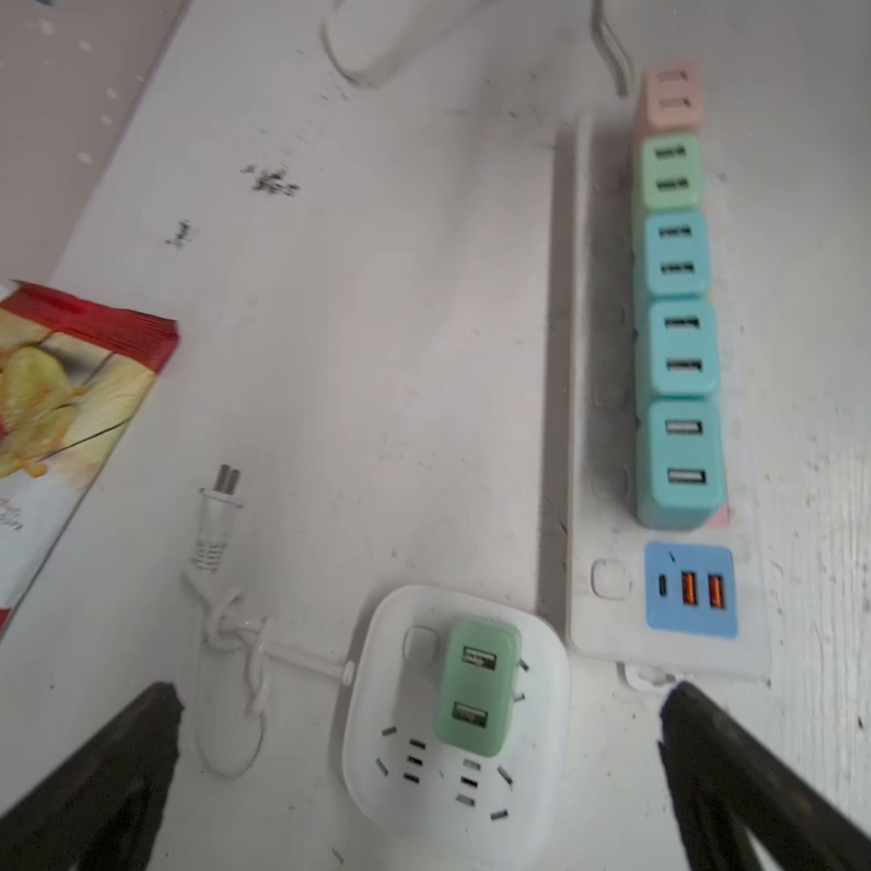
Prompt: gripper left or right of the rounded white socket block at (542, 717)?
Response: left

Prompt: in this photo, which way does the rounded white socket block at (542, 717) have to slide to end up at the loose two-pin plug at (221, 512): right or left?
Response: left

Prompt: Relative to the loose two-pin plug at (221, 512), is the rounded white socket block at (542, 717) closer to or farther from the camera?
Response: closer

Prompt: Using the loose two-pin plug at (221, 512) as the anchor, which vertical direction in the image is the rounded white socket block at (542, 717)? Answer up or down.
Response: down

